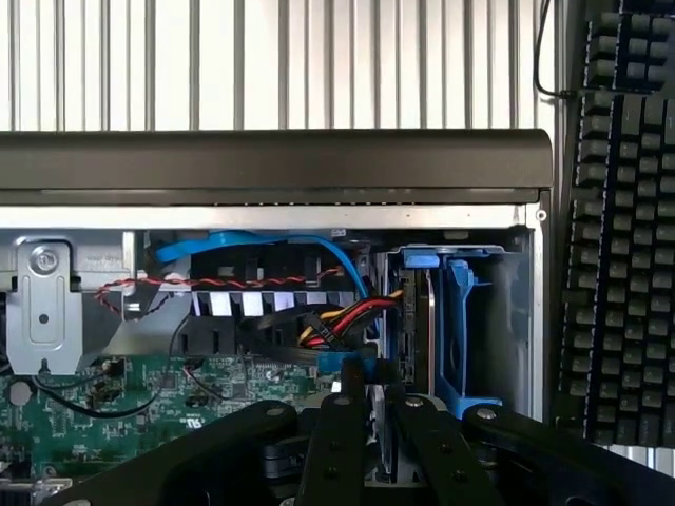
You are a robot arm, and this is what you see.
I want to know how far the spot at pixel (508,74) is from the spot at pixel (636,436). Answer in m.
~0.324 m
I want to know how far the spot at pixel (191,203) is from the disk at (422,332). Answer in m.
~0.130 m
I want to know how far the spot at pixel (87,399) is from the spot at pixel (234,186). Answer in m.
~0.262 m
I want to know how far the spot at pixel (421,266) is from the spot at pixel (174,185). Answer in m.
~0.124 m
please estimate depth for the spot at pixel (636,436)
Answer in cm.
It's about 33.4 cm away.
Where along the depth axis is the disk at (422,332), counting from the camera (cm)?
Looks like 21.2 cm.
